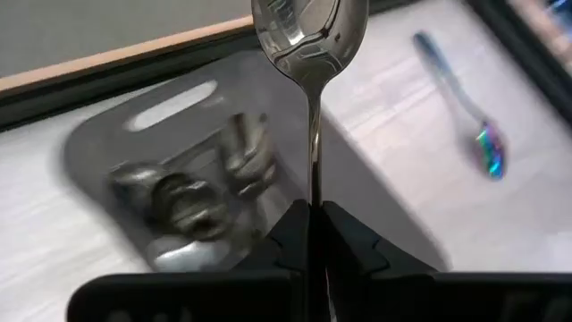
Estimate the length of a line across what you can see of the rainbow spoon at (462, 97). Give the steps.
Real size ≈ 19.0 cm
Edge pixels: (428, 35), (504, 174)
Apparent size = √((504 − 428)² + (174 − 35)²) = 158 px
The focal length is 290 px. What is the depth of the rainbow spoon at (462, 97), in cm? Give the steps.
Depth = focal length × real size / apparent size = 290 × 19.0 / 158 = 34.9 cm
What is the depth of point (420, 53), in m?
0.35
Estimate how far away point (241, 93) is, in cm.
25.2
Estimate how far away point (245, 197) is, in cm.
22.4
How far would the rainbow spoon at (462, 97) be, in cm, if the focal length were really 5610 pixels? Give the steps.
Depth = focal length × real size / apparent size = 5610 × 19.0 / 158 = 674.6 cm
